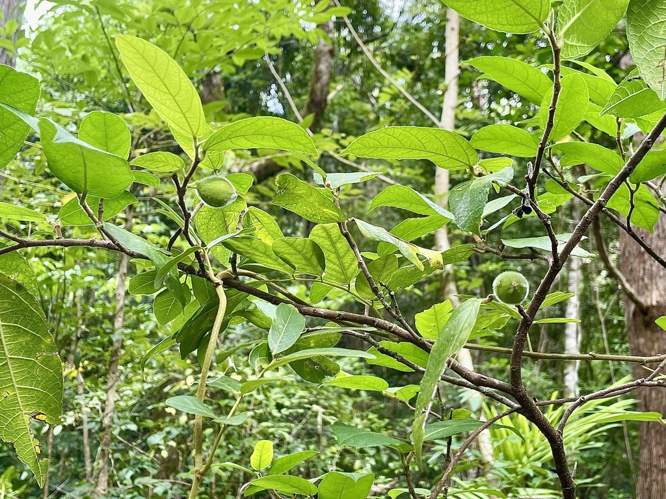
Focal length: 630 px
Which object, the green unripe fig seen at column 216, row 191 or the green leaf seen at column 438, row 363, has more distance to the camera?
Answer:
The green unripe fig
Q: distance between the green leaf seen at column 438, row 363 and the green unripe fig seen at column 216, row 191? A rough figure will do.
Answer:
About 15 cm
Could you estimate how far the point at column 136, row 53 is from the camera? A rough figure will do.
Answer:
About 32 cm
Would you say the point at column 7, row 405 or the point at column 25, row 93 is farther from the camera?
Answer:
The point at column 7, row 405
